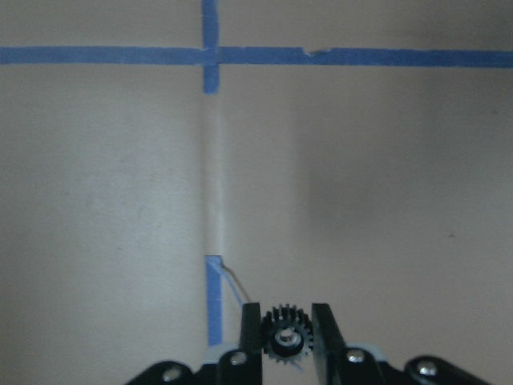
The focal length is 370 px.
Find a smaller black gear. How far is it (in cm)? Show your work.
Pixel: (287, 337)
Endpoints: (284, 307), (290, 361)
Size in the image = √((290 − 284)² + (361 − 307)²) = 54 px
True size ≈ 2.0 cm
Depth = focal length × true size / size in the image = 370 × 2.0 / 54 = 13.7 cm
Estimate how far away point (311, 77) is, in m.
0.225
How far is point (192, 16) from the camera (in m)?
0.218
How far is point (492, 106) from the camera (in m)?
0.229
